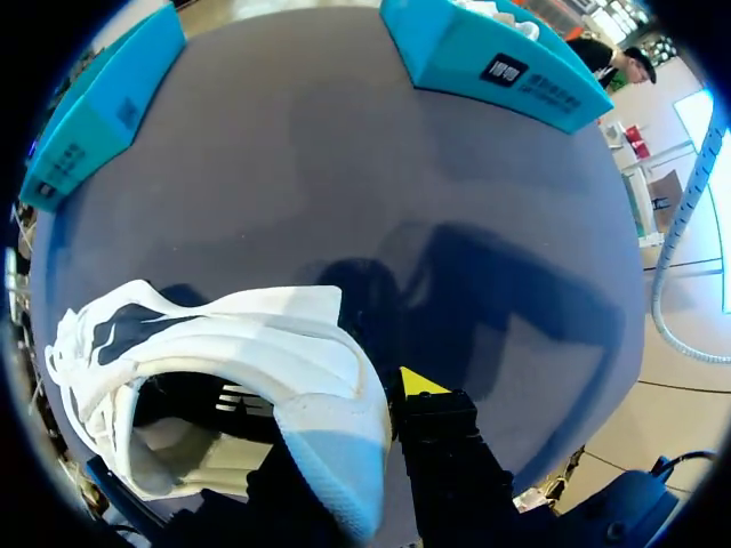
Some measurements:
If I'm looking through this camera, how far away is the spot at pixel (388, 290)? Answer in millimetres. Approximately 210 mm.
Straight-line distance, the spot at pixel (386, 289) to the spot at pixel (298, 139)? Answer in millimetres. 173 mm
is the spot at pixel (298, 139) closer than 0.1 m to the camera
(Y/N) N.
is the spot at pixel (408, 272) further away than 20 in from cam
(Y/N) N.
